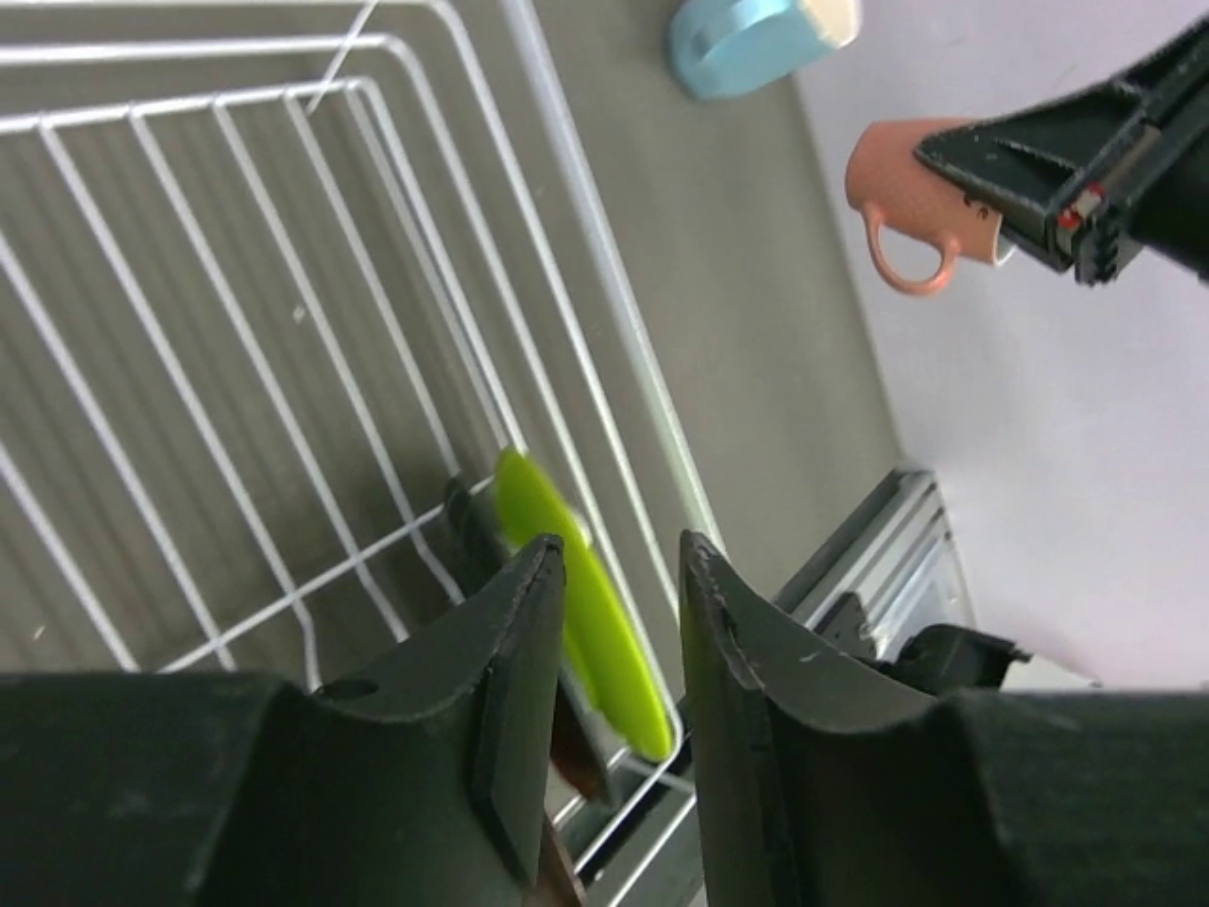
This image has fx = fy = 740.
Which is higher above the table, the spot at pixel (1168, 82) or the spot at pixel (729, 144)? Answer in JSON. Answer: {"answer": "spot at pixel (1168, 82)"}
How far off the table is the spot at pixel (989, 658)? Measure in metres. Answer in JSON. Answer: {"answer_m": 0.144}
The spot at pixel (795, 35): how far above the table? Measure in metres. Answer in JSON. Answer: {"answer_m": 0.097}
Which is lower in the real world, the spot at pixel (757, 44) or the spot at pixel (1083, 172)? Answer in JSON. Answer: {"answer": "spot at pixel (757, 44)"}
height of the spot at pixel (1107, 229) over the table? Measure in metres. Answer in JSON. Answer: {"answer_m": 0.258}
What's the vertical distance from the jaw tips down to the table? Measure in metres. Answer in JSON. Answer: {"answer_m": 0.219}
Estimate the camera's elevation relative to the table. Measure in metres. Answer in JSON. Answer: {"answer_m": 0.327}
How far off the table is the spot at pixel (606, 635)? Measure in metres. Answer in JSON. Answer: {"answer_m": 0.131}
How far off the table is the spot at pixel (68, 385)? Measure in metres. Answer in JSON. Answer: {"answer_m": 0.000}
